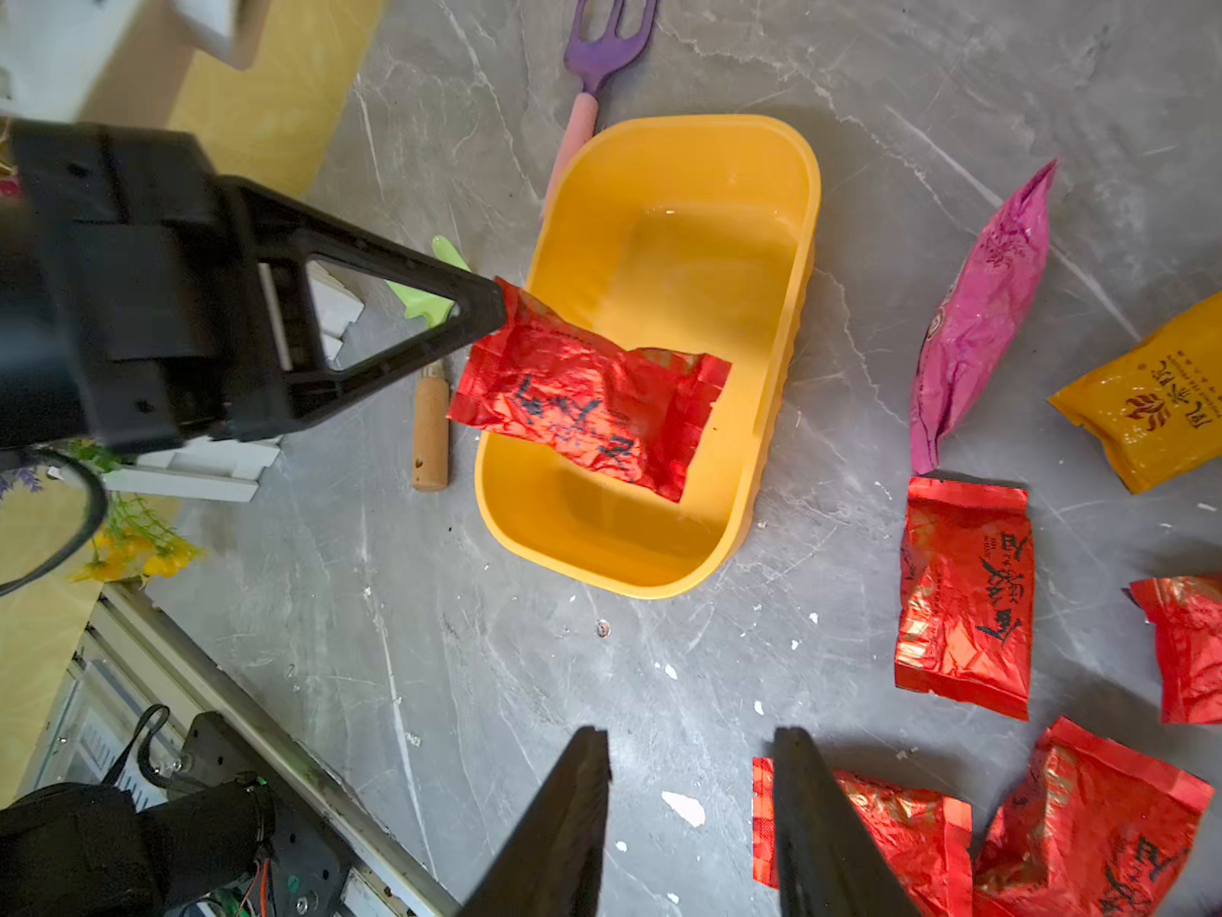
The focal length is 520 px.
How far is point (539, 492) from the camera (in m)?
0.336
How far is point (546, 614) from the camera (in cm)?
34.1
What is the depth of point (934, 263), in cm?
29.6
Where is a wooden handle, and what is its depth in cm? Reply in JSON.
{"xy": [431, 429], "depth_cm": 38.4}
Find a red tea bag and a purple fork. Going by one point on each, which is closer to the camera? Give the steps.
Red tea bag: at (591, 401), depth ≈ 18.5 cm
Purple fork: at (607, 40), depth ≈ 40.9 cm
Compare the depths: 18.5 < 40.9
Closer to the camera: red tea bag
